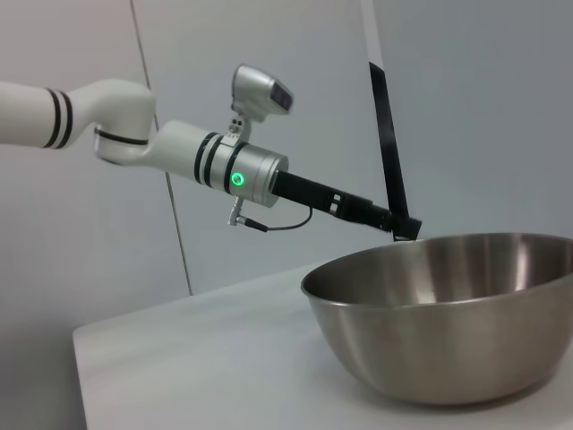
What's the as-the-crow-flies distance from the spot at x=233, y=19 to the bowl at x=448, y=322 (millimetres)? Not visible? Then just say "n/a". Best guess: 639 mm.
